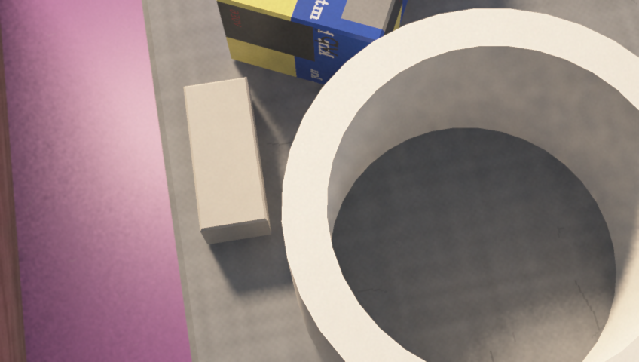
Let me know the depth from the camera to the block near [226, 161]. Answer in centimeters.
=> 22.6cm
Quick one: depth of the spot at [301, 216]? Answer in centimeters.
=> 18.5cm
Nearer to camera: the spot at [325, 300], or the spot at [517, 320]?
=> the spot at [325, 300]
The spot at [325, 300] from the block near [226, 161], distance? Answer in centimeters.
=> 6.1cm
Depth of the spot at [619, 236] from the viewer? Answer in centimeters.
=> 22.5cm
